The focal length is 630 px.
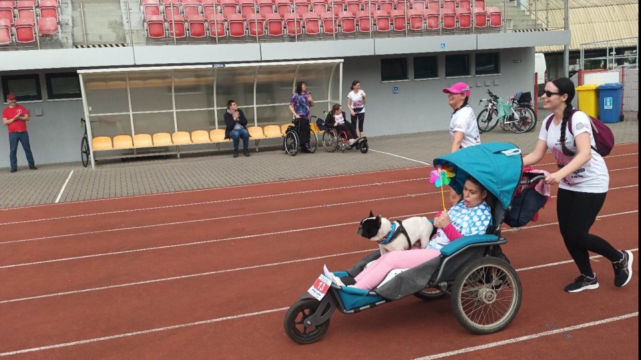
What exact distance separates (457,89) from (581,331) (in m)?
3.06

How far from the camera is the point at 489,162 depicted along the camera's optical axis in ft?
17.1

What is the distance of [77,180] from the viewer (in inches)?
603

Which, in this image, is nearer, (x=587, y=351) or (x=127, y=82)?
(x=587, y=351)

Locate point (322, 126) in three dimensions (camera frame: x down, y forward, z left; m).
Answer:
(-1.58, 18.45, -0.07)

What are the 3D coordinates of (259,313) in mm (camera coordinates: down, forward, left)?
(1271, 5988, 583)

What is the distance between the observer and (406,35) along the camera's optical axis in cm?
2155

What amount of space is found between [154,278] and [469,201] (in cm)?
392

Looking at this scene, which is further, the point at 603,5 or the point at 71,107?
the point at 603,5

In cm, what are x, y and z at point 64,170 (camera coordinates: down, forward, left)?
(-27, 1725, 704)

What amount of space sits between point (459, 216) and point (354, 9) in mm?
18278

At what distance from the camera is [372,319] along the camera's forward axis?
565 cm

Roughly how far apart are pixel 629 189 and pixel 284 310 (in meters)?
7.57

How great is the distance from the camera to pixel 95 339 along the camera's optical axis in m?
5.60

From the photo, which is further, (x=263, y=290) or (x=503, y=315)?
(x=263, y=290)

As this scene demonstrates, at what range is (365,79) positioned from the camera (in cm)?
2184

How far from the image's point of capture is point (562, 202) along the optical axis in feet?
19.1

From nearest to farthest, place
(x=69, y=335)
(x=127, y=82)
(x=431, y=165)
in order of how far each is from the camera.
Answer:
(x=69, y=335) < (x=431, y=165) < (x=127, y=82)

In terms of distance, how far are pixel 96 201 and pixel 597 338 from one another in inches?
395

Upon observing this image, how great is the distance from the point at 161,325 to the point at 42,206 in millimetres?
7535

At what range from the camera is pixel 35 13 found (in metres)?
19.0

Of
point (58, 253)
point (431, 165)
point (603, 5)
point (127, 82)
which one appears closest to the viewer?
point (58, 253)

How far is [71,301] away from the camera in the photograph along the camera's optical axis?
22.0 ft
